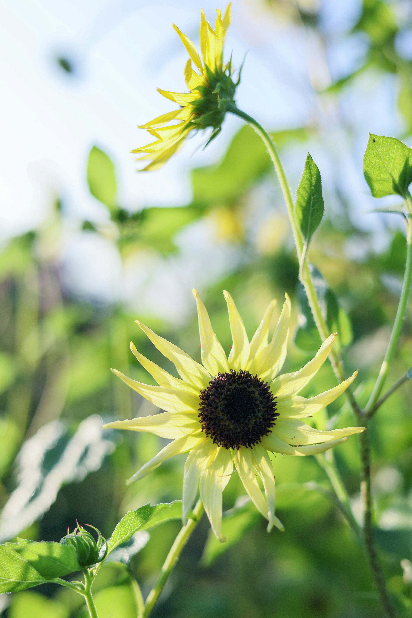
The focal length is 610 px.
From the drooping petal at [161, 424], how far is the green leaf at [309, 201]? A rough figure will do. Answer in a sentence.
They're about 4 inches apart.
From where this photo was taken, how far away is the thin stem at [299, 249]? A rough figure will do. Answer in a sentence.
The depth is 10 inches.
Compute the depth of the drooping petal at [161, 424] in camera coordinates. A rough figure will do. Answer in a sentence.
The depth is 10 inches.
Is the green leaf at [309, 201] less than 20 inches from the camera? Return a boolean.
true
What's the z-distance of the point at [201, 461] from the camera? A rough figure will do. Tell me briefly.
Roughly 10 inches.
